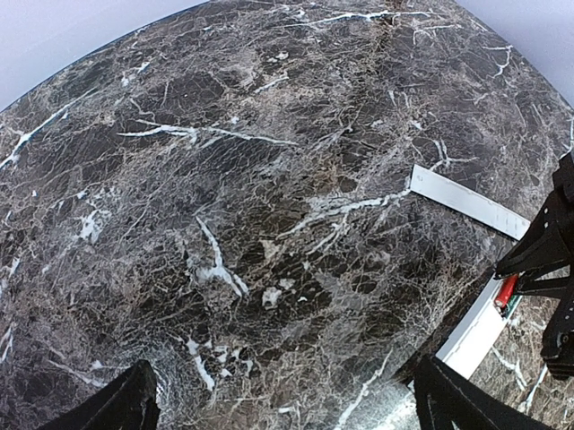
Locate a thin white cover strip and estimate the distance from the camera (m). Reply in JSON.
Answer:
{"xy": [468, 202], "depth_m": 0.252}

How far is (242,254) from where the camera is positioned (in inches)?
8.83

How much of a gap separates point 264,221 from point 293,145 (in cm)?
7.6

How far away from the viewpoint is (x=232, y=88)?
11.33 inches

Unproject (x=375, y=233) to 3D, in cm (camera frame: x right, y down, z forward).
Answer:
(7.6, 1.4, 23.7)

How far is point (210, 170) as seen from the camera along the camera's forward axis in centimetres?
25.0

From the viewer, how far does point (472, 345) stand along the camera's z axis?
7.17 inches

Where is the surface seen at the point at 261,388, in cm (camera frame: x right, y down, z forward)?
(-1.2, 11.8, 18.8)

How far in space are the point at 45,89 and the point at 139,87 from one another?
0.477 ft

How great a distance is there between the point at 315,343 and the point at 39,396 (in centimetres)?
22.9

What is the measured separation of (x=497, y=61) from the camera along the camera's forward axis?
365 millimetres

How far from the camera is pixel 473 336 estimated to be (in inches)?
7.27

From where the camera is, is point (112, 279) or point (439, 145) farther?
point (439, 145)

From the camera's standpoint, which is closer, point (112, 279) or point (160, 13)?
point (112, 279)

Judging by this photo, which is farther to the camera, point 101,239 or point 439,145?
point 439,145

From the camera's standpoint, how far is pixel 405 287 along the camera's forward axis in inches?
8.72

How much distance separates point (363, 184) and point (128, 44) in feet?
1.083

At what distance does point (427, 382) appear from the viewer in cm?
8.1
